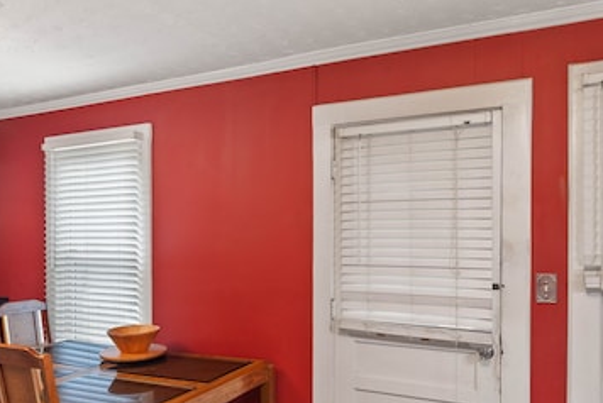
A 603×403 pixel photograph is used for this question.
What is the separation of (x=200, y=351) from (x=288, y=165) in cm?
128

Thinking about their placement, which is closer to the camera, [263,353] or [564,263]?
[564,263]

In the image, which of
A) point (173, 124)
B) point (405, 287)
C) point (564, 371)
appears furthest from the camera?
point (173, 124)

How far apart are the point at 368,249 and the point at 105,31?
1.70 meters

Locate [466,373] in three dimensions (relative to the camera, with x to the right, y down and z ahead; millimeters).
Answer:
(804, 841, 2382)

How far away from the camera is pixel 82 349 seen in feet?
10.4

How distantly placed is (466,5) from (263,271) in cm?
170

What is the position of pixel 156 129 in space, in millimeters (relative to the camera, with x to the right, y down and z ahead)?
(-946, -456, 3376)

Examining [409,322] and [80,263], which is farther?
[80,263]

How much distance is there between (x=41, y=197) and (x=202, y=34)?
2.04 m

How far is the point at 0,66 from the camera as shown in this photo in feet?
10.0

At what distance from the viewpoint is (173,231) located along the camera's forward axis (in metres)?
3.25

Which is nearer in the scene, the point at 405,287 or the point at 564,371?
the point at 564,371

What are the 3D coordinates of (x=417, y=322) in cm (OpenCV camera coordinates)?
(59, 62, 252)

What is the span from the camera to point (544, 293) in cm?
225

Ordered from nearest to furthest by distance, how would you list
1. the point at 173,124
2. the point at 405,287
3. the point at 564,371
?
the point at 564,371
the point at 405,287
the point at 173,124

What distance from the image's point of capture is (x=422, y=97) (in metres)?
2.57

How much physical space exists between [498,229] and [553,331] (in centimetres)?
52

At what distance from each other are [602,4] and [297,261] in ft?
6.09

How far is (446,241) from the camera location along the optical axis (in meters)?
2.49

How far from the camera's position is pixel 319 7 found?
91.3 inches

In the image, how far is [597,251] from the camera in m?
2.17

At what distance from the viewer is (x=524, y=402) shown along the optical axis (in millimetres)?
2233
